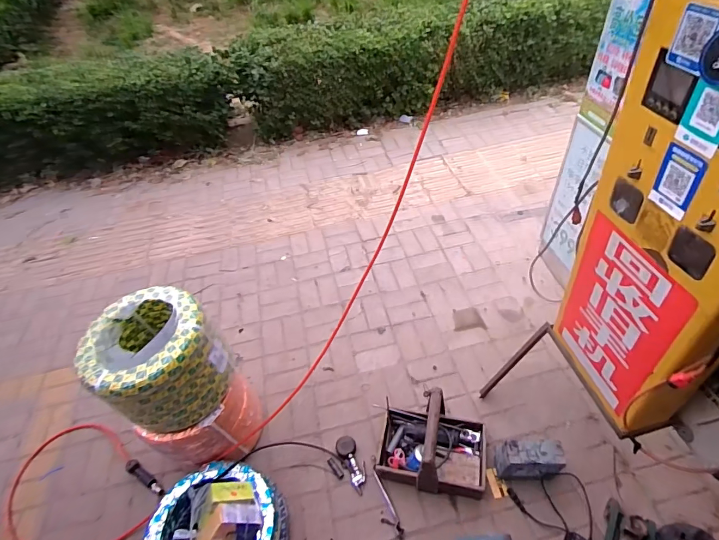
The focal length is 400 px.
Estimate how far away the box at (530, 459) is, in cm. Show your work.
Endpoints: (493, 460), (565, 458)
Real size ~ 23.8 cm
Apparent size = sqrt((565 - 493)**2 + (460 - 458)**2) = 72 px
Depth = focal length * real size / apparent size = 400 * 23.8 / 72 = 132.2 cm
